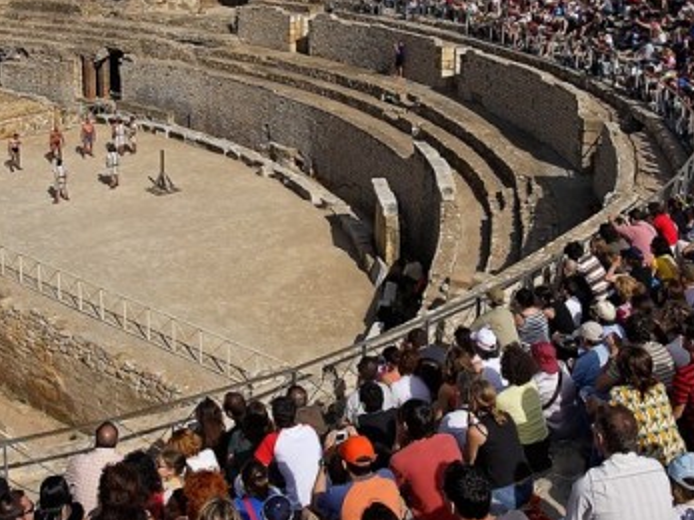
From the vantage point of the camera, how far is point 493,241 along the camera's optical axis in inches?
593

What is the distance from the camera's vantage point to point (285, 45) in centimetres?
2876

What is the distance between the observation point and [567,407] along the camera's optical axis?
7107mm

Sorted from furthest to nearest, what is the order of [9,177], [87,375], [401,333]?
[9,177] > [87,375] > [401,333]

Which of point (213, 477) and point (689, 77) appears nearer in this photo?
point (213, 477)

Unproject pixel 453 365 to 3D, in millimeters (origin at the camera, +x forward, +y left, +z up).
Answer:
(6913, -652, -645)

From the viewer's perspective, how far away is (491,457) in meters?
6.04

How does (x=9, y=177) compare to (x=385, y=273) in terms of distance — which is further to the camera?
(x=9, y=177)

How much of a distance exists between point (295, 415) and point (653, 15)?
1529 cm

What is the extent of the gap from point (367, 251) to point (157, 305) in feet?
14.4

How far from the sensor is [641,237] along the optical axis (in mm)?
9616

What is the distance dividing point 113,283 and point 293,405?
32.6 feet

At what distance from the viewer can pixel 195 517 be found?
229 inches

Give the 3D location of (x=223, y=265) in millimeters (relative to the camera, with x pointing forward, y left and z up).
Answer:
(17662, 1958, -77)

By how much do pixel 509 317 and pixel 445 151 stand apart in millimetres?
12004

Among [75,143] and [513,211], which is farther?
[75,143]

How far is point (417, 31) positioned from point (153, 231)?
29.4ft

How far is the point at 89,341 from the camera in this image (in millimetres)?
13551

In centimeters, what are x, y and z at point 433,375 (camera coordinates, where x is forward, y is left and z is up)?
(748, -57, -77)

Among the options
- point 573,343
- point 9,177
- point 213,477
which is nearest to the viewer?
point 213,477

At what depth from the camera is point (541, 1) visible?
23.7m

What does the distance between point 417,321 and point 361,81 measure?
15385mm

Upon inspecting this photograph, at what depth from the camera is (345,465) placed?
6.06 m
